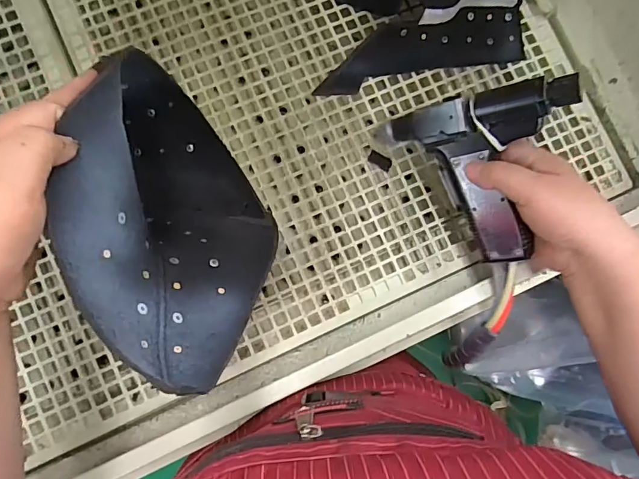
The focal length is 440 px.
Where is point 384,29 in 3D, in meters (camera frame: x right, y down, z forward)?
(0.061, -0.196, 0.412)

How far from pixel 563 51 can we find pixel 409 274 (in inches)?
11.00

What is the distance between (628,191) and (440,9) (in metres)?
0.26

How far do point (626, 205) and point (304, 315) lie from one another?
0.33 metres

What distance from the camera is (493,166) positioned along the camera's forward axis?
1.042 ft

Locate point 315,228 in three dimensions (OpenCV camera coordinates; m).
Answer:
(-0.004, -0.010, 0.405)

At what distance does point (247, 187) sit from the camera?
0.38 metres

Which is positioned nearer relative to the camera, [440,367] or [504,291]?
[504,291]

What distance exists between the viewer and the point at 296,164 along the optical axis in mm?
412

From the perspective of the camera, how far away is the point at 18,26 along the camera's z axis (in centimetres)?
42.0

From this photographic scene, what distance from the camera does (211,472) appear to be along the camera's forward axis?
0.695 feet

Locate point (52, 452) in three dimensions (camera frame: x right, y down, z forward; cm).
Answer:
(-22.2, 17.7, 37.8)

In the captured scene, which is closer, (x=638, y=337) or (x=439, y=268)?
(x=638, y=337)

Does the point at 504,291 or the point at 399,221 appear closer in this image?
the point at 504,291

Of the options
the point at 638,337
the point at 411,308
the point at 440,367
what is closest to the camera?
the point at 638,337

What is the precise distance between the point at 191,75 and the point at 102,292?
9.90 inches

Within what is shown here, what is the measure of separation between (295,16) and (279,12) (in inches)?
0.60

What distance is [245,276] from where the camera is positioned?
334 millimetres

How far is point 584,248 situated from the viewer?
11.38 inches

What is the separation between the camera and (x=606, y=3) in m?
0.43

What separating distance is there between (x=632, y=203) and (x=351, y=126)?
0.936 feet

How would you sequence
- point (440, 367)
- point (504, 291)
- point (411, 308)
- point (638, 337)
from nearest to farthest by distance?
1. point (638, 337)
2. point (504, 291)
3. point (411, 308)
4. point (440, 367)

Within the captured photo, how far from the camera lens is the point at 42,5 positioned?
422 millimetres
